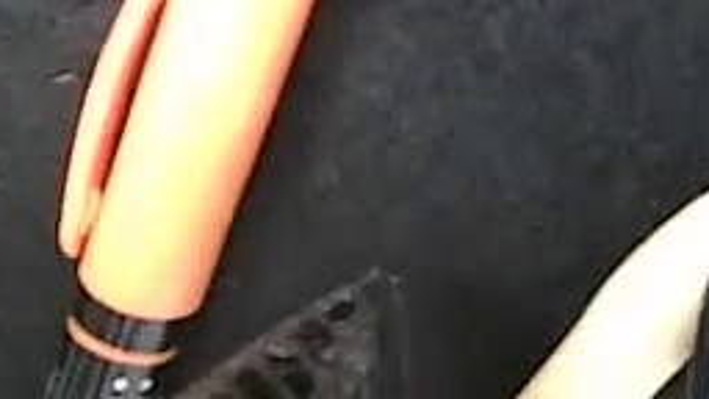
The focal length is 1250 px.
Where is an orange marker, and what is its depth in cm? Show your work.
Location: (200, 45)
Edge pixels: (67, 181), (223, 239)
Apparent span = √((223 - 67)² + (239 - 181)²) = 166 px
Real span ≈ 1.6 cm
Distance = focal length · real span / apparent span = 1250 · 1.6 / 166 = 12.0 cm
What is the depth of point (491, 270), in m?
0.125
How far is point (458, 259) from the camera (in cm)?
12.5
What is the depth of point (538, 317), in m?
0.127
